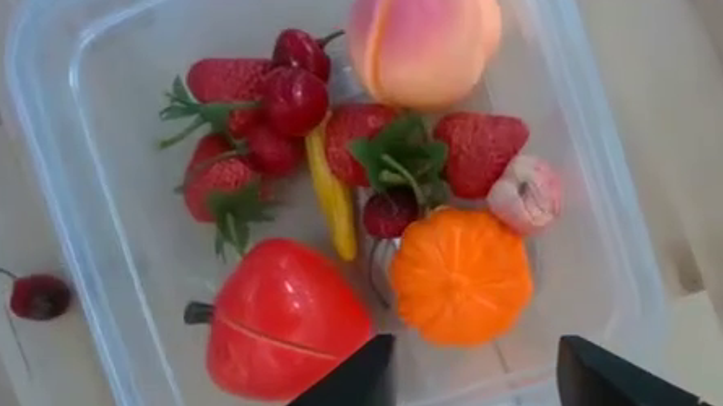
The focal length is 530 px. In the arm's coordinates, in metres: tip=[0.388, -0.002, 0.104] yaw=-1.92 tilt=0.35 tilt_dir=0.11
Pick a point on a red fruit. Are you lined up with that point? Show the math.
Red fruit: pixel (285, 322)
Where the gripper would land: (507, 312)
Error right in the image ≈ -0.072 m
Error up in the image ≈ -0.003 m
Image right, in the arm's axes = (cos(yaw), sin(yaw)) = (cos(-1.92), sin(-1.92)) = (-0.342, -0.940)
Image up, in the arm's axes = (-sin(yaw), cos(yaw)) = (0.940, -0.342)
Move = error right × image right + error up × image up = -0.072 × (-0.342, -0.940) + (-0.003) × (0.940, -0.342) = (0.022, 0.069) m
Target = tip + move = (0.388, -0.002) + (0.022, 0.069) = (0.410, 0.067) m
Length of the move = √(0.022² + 0.069²) = 0.072 m
Lined up (within 0.02 m)? 0.072 ≥ 0.02, so no
